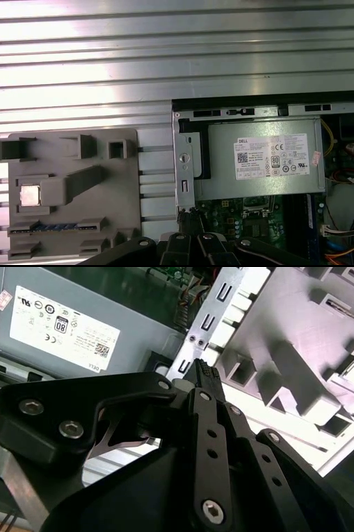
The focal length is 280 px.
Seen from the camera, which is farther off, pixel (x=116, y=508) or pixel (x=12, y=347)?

Pixel (x=12, y=347)

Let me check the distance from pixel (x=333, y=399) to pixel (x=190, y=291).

17.1 cm

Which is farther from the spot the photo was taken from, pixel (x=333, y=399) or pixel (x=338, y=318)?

Pixel (x=338, y=318)

